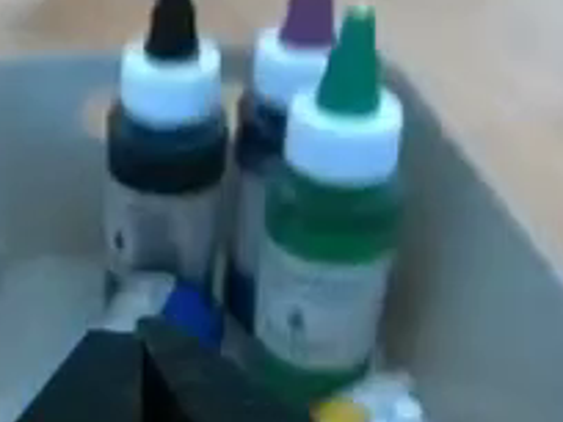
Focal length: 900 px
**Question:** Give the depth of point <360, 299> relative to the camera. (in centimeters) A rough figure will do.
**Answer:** 25 cm.

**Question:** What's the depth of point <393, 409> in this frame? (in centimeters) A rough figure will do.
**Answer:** 25 cm.

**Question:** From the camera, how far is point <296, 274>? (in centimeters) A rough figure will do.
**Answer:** 24 cm.

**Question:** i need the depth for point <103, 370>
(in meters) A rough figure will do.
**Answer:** 0.09 m.

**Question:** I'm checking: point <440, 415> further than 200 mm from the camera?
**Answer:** Yes.

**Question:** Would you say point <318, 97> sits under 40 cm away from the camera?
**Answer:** Yes.

